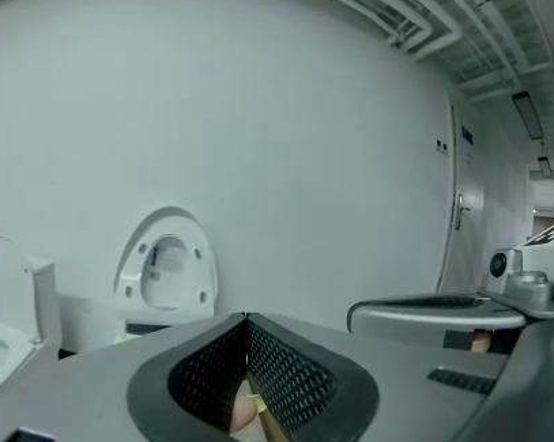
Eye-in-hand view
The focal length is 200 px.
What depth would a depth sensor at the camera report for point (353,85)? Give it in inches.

Roughly 47.0 in.

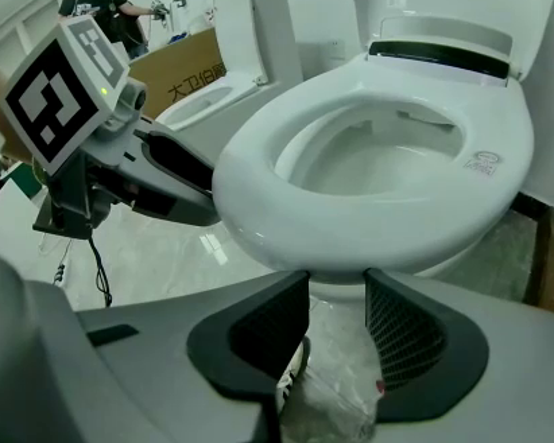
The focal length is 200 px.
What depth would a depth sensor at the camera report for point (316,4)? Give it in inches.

Roughly 19.6 in.

